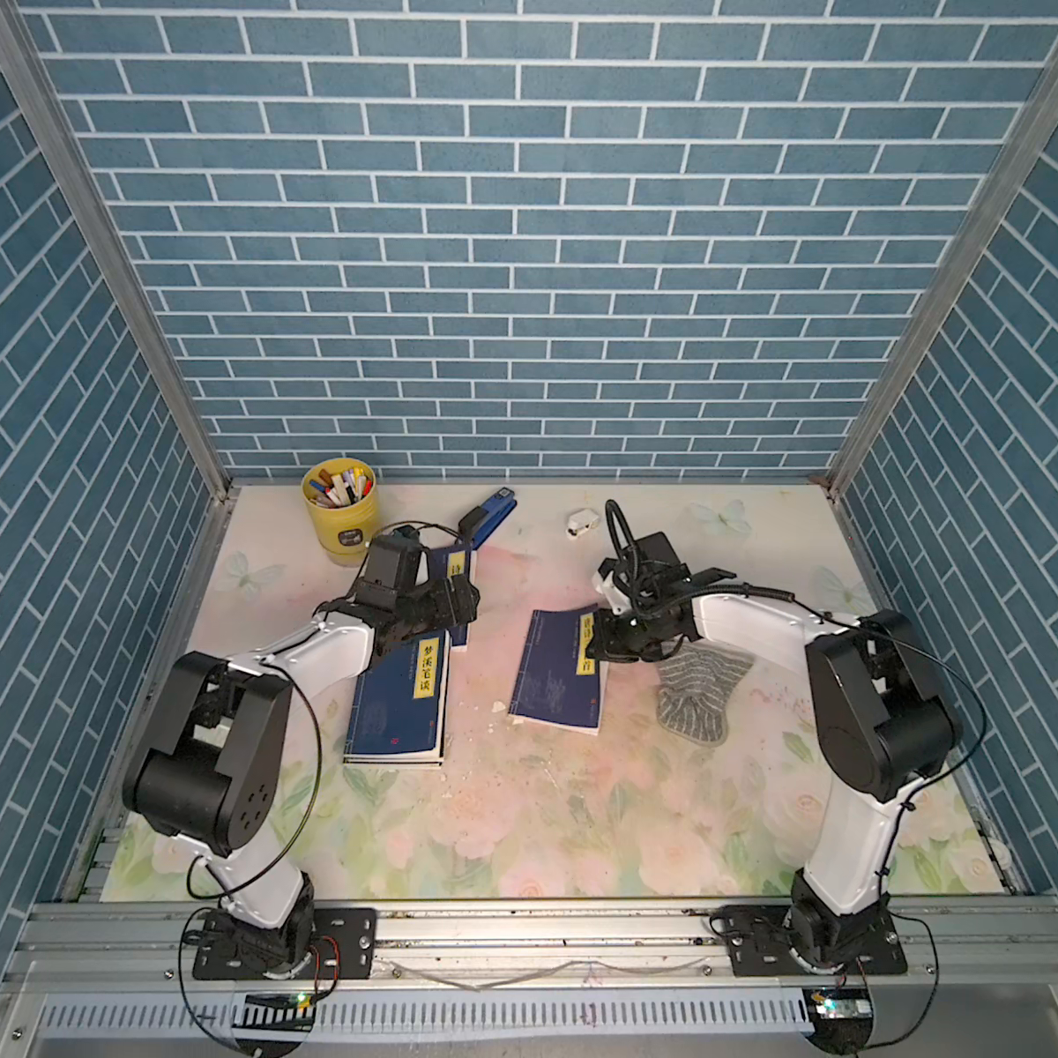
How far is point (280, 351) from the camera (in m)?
1.048
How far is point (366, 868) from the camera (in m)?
0.807
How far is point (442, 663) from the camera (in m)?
0.924
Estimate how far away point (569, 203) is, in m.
0.875
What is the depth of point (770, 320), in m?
1.014
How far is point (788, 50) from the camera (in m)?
0.745
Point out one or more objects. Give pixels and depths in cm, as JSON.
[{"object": "blue black stapler", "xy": [479, 523], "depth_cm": 111.9}, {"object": "aluminium base rail", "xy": [578, 948], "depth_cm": 76.8}, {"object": "white cable duct", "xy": [690, 1011], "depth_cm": 71.6}]
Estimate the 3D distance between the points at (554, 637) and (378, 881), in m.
0.413
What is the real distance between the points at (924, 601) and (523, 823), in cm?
72.0
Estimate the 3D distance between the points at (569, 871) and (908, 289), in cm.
96.6
